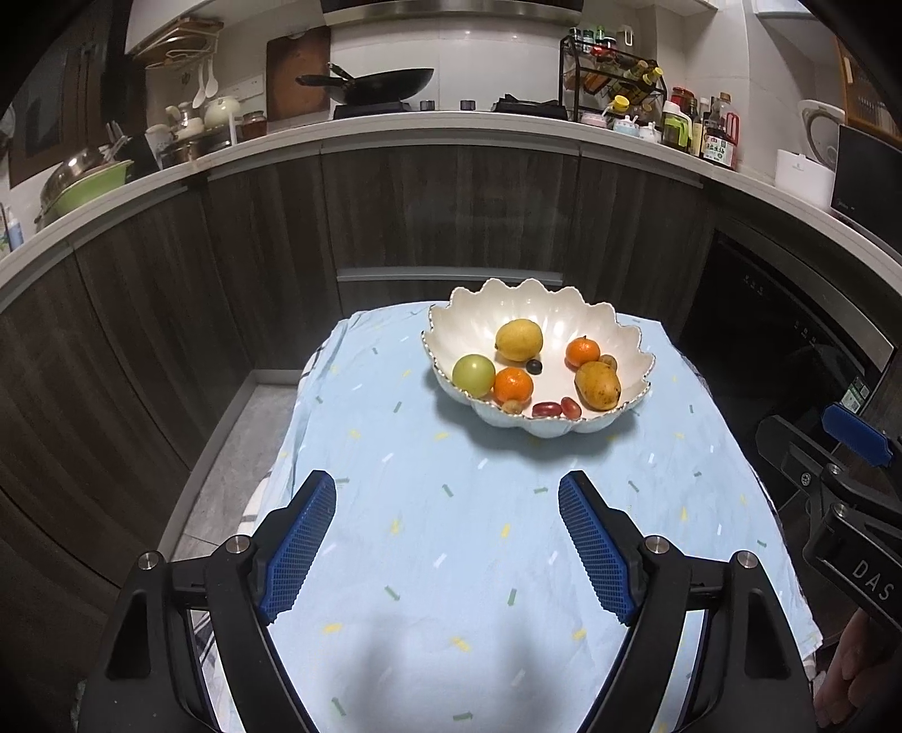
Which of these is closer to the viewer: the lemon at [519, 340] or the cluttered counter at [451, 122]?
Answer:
lemon
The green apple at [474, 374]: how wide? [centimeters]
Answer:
4.7
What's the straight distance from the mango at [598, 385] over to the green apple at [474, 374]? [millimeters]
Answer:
142
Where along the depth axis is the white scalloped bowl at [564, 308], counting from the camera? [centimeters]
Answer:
48.6
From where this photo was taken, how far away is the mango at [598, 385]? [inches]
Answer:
14.4
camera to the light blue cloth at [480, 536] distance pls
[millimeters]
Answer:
279
